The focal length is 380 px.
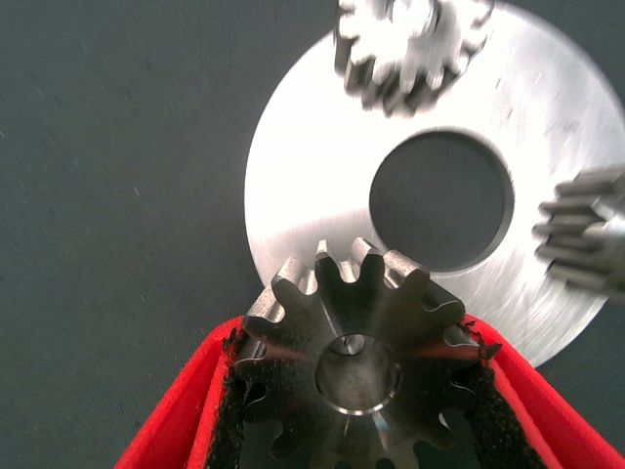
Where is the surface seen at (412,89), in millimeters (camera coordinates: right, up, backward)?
(29, 43, -114)

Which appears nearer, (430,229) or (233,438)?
(233,438)

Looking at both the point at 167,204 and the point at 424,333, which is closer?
the point at 424,333

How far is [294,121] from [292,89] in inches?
0.43

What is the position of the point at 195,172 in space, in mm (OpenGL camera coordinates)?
(-44, 20, -135)

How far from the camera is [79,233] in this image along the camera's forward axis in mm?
136

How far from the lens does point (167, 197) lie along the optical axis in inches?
5.32

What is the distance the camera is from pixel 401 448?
74 millimetres

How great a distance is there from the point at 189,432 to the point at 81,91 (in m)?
0.125

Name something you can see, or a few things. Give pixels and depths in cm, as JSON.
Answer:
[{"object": "steel disc", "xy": [312, 205], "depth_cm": 13.0}, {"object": "larger gear", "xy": [355, 352], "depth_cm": 8.4}]

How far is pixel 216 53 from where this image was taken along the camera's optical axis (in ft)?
0.439

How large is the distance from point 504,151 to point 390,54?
56 mm

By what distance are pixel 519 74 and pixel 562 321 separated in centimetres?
8.8

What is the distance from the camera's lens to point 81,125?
13.4 cm

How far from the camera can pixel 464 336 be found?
0.076 metres

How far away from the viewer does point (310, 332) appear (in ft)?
0.238

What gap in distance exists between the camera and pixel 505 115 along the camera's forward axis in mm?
129
